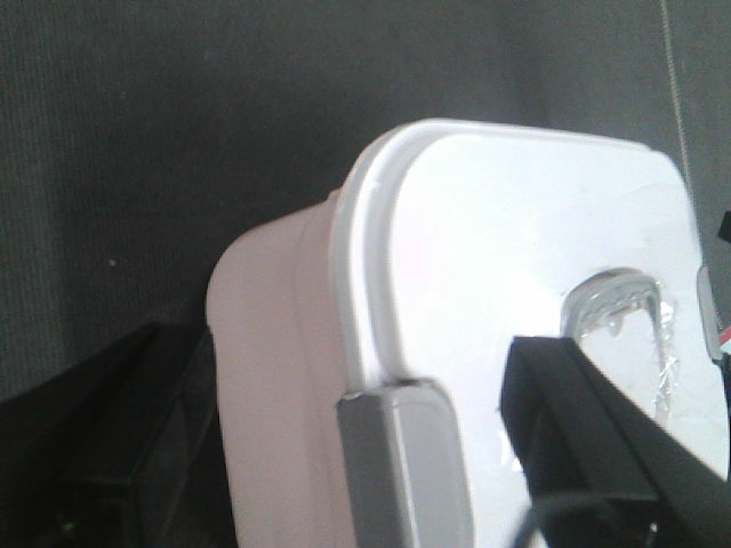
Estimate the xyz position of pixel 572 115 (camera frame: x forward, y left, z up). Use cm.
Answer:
(57.7, -22.6, 13.6)

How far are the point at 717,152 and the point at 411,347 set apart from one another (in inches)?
33.58

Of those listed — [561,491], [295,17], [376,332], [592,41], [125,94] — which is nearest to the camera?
[561,491]

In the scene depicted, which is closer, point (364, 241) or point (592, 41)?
point (364, 241)

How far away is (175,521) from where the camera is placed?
24.1cm

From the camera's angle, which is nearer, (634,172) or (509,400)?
(509,400)

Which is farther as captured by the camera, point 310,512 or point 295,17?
point 295,17

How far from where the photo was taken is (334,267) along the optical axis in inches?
6.87

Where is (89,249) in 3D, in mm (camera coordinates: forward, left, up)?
(264, 122, 0)

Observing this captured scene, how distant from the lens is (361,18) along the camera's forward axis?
1.356 ft

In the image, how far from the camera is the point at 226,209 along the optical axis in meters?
0.319

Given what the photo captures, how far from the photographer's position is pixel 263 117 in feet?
1.138

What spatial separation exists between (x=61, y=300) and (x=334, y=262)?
14.8cm

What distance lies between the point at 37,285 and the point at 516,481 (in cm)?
21.2

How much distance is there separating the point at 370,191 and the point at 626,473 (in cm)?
12.1

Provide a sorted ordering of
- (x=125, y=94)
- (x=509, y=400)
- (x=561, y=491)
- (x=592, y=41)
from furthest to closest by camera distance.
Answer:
(x=592, y=41), (x=125, y=94), (x=509, y=400), (x=561, y=491)

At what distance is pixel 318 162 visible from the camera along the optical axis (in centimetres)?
36.5

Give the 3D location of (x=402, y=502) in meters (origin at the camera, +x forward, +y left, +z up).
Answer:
(0.162, -0.015, -0.073)

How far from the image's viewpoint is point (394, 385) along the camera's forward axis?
0.174 meters

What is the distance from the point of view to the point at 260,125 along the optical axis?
1.130 feet

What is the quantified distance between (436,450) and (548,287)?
0.096 metres

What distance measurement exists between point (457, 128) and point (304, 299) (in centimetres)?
8.7

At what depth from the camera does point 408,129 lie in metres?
0.201
